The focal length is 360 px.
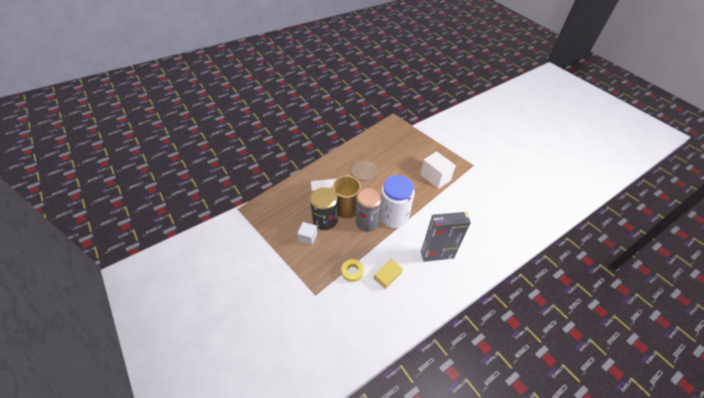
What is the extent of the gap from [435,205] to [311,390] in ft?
1.998

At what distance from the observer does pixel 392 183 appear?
0.951 m

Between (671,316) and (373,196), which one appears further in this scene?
(671,316)

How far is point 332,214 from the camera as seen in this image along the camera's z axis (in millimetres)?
971

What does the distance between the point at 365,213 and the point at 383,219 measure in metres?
0.087

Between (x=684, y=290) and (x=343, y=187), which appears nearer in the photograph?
(x=343, y=187)

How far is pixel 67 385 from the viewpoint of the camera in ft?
1.803

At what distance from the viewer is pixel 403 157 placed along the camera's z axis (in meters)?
1.210

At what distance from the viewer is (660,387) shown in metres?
1.582

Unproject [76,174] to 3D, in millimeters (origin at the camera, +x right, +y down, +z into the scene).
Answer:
(-1809, -161, 2350)

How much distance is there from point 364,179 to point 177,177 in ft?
5.549

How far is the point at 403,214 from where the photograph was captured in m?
0.978

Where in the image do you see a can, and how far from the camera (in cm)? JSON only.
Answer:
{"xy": [324, 208], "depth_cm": 93.7}

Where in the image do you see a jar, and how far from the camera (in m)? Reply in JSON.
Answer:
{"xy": [396, 201], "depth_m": 0.934}

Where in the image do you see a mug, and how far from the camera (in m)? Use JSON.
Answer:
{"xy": [346, 189], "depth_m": 1.063}

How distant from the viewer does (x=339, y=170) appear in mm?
1170

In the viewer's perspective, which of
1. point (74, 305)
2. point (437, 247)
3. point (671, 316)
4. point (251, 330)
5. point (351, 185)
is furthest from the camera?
point (671, 316)

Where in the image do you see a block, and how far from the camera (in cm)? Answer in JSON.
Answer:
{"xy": [307, 233], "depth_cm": 96.7}

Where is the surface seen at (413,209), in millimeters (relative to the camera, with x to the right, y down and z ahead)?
(185, 31, 1072)

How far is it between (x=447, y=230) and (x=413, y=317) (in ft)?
0.748

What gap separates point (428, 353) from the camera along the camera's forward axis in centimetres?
166.3
